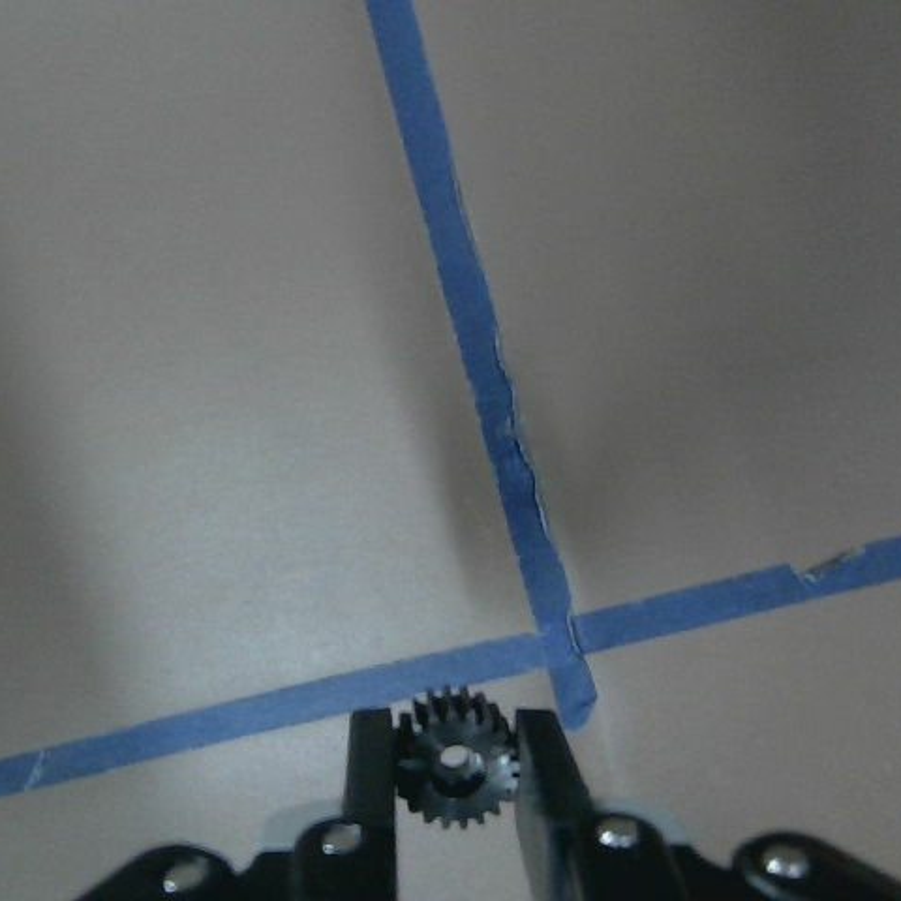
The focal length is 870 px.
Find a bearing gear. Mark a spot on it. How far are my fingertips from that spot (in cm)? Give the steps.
Where the fingertips would meet: pixel (452, 764), depth ≈ 16.0 cm
Bearing gear: pixel (457, 755), depth ≈ 14.4 cm
Ahead = object depth - fingertip depth = 14.4 - 16.0 = -1.6 cm
Right of the fingertips ≈ 0.0 cm
Down from the fingertips ≈ -0.7 cm
Distance = √(ahead² + right² + down²) = √((-1.6)² + 0.0² + (-0.7)²) = 1.7 cm
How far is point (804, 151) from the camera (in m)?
0.19
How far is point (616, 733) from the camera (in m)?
0.21
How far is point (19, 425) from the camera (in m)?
0.21
